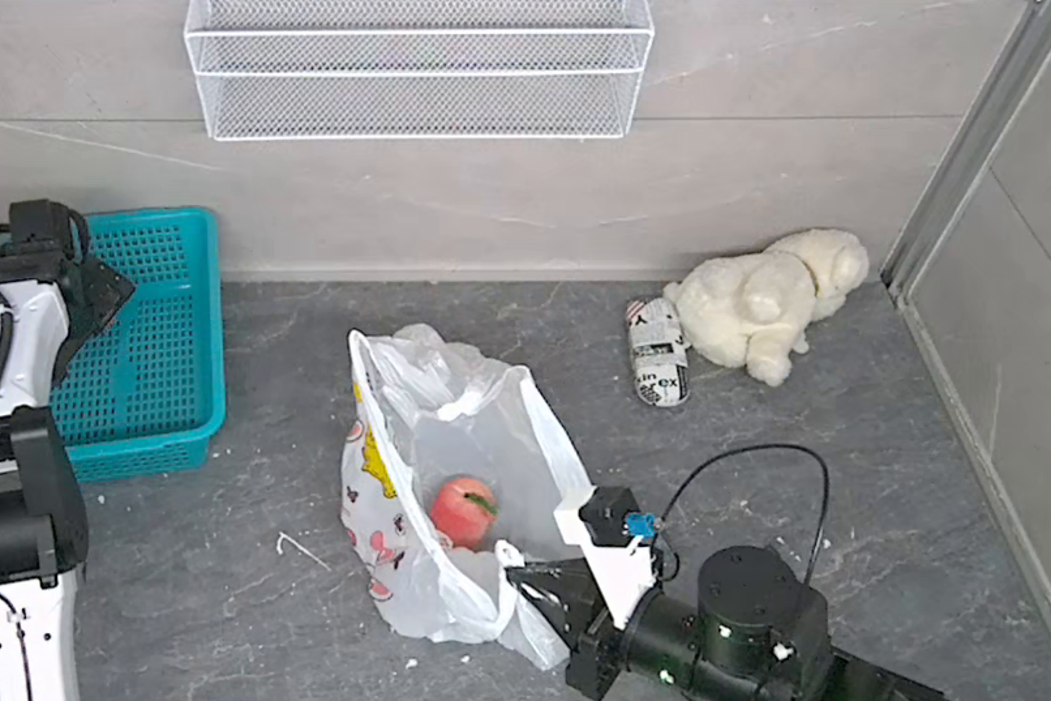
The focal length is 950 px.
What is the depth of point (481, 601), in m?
0.749
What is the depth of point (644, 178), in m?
1.144
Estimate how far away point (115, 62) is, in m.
1.033
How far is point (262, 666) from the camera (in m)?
0.910
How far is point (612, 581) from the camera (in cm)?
63.2
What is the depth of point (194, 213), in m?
1.167
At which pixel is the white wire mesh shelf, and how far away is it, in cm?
(536, 28), 93.8 cm
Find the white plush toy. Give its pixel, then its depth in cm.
(746, 311), 106.0 cm
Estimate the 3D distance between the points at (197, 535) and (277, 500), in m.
0.091
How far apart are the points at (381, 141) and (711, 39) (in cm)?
37.2
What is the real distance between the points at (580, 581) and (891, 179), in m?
0.800
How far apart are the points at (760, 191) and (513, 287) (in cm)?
32.2
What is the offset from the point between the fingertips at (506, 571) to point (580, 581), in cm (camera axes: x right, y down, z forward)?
4.0, -1.2, -8.5
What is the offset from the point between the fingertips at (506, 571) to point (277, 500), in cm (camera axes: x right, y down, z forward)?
-21.4, -0.8, 30.7
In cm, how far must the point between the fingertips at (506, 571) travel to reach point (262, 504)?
38.2
